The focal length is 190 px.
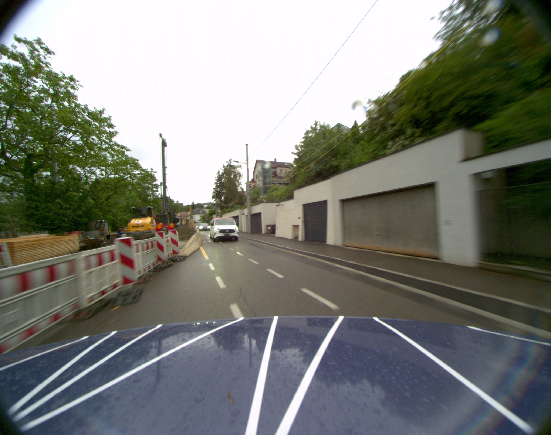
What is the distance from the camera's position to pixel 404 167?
6.19m

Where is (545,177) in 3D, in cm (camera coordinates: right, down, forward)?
(632, -99, 455)

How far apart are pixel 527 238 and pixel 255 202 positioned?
128ft

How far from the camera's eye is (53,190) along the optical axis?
14.7 metres

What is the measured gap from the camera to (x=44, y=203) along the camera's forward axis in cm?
1392

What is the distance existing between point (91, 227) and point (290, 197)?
22194 mm

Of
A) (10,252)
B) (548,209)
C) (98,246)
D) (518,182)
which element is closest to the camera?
(548,209)

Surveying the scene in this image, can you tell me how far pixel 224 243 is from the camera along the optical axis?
1420 centimetres

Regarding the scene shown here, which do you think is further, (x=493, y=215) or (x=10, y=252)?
(x=10, y=252)

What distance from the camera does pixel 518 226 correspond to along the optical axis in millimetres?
5016

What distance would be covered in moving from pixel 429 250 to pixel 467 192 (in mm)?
1877

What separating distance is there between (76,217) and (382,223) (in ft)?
76.8

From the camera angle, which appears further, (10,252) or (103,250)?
(103,250)

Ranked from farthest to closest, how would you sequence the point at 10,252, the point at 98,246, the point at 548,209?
1. the point at 98,246
2. the point at 10,252
3. the point at 548,209

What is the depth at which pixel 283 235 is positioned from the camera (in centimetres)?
1495

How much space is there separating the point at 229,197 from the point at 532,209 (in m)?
48.7

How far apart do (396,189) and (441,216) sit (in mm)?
1572

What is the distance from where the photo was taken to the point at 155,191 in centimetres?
4961

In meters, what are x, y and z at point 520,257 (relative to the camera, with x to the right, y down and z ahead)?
(6.30, 0.98, 4.99)

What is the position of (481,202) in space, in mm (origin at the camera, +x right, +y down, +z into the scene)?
(5327, -434, 5033)

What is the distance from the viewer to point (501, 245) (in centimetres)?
494

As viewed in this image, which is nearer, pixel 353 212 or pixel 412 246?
pixel 412 246

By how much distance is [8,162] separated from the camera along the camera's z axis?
12767mm
